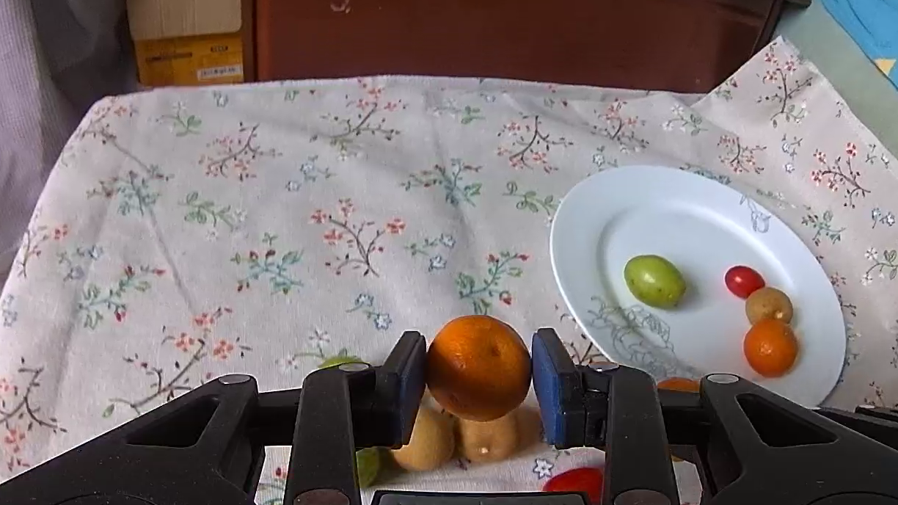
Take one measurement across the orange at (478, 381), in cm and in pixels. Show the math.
Actual size ≈ 3.0 cm
Endpoints: (478, 315), (478, 421)
Size in pixels = 421 − 315 = 106 px
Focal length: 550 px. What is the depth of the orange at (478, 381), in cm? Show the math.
Depth = focal length × actual size ÷ size in pixels = 550 × 3.0 ÷ 106 = 15.6 cm
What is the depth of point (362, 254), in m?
0.292
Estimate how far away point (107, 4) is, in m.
0.405
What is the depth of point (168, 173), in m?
0.307
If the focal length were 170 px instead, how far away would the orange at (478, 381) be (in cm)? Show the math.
Depth = focal length × actual size ÷ size in pixels = 170 × 3.0 ÷ 106 = 4.8 cm
